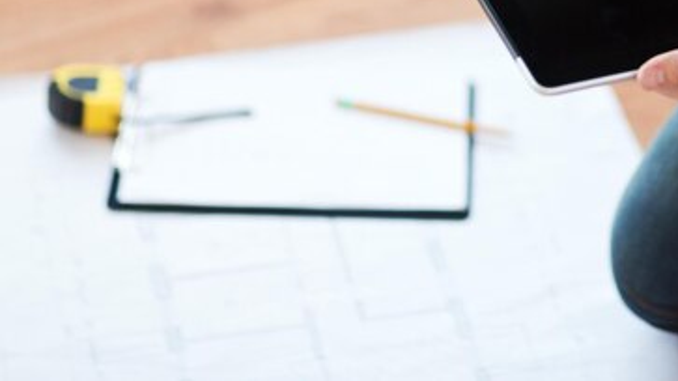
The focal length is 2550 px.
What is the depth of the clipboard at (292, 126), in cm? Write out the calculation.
Edge pixels: (117, 133), (473, 140)
Real size across the line of sight: about 33.7 cm
Size in pixels = sqrt((473 - 117)^2 + (140 - 133)^2) = 356 px
Depth = focal length * real size / size in pixels = 2550 * 33.7 / 356 = 241.4 cm
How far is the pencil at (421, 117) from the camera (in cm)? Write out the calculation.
Edge pixels: (340, 108), (503, 128)
Real size across the line of sight: about 15.8 cm
Size in pixels = sqrt((503 - 340)^2 + (128 - 108)^2) = 164 px
Depth = focal length * real size / size in pixels = 2550 * 15.8 / 164 = 245.7 cm
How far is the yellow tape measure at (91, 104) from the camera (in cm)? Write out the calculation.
Edge pixels: (47, 98), (124, 98)
Real size across the line of sight: about 7.3 cm
Size in pixels = 124 - 47 = 77 px
Depth = focal length * real size / size in pixels = 2550 * 7.3 / 77 = 241.8 cm
